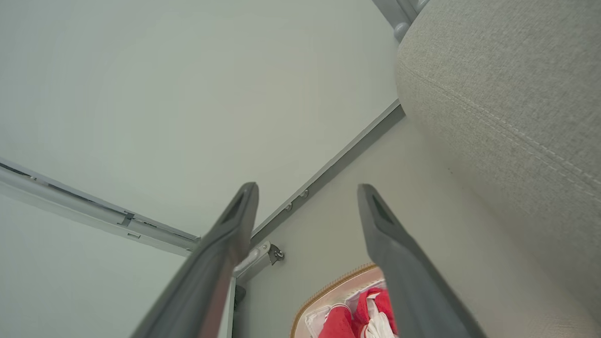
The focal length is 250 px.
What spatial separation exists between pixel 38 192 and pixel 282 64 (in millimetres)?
776

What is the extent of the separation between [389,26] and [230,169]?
0.582 meters

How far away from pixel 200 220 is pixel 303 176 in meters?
0.415

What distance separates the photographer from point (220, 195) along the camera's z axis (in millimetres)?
847

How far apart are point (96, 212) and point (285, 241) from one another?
620 mm

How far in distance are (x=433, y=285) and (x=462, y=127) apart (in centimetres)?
24.0

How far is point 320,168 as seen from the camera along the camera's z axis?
0.830 m

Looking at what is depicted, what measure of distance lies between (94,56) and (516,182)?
30.20 inches

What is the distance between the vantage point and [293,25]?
56.8 cm

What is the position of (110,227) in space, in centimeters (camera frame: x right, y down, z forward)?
(-57.3, 17.7, 73.6)

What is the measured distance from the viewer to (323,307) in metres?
0.501

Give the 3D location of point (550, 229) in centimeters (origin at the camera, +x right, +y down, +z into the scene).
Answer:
(19.0, 4.6, 18.4)

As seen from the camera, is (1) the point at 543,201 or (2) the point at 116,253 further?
(2) the point at 116,253

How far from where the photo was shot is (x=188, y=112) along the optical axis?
2.157ft

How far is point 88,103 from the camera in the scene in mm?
599

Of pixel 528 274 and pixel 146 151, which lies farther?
pixel 146 151

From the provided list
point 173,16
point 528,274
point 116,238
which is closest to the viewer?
point 528,274

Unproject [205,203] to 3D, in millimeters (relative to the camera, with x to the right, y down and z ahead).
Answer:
(-330, 121, 861)

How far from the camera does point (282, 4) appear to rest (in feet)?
1.777

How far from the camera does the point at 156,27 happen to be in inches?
20.78

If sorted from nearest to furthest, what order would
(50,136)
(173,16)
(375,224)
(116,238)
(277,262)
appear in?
(375,224)
(173,16)
(50,136)
(116,238)
(277,262)

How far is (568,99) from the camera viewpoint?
161mm

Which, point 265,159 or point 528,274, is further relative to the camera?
point 265,159
